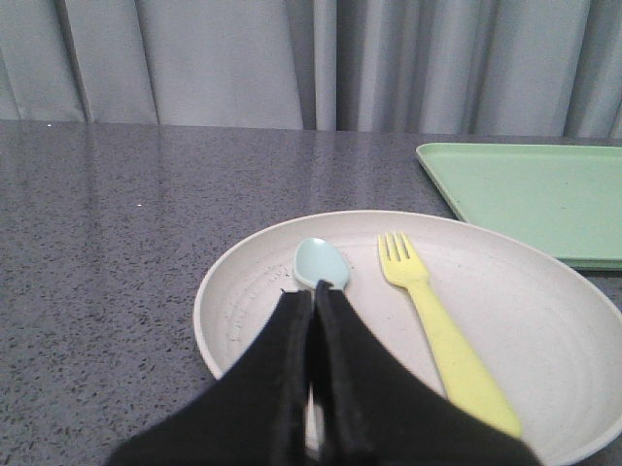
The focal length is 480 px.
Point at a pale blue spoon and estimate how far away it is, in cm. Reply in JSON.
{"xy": [321, 263], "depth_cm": 29.2}
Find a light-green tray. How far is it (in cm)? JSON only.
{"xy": [535, 194], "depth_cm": 43.1}
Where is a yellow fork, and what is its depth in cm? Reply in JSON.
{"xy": [437, 335], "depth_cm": 23.7}
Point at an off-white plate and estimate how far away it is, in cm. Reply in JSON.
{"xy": [544, 321], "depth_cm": 25.4}
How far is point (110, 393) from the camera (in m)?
0.206
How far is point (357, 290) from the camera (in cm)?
28.2
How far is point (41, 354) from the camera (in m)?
0.227
